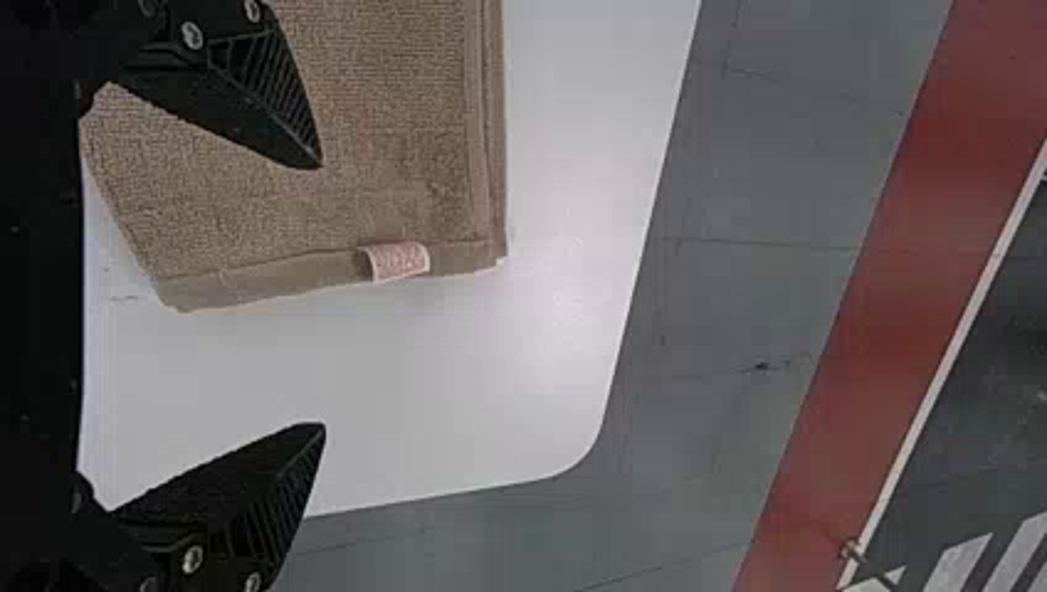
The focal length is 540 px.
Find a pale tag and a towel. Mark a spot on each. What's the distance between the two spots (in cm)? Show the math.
Pale tag: at (401, 260), depth ≈ 26.1 cm
Towel: at (248, 230), depth ≈ 24.2 cm
Difference across the image ≈ 6.6 cm
Depth difference = 26.1 − 24.2 = 1.9 cm
Distance = √(difference across the image² + depth difference²) = √(6.6² + 1.9²) = 6.9 cm
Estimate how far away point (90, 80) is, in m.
0.105
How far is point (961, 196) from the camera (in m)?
1.927
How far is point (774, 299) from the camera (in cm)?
169.2
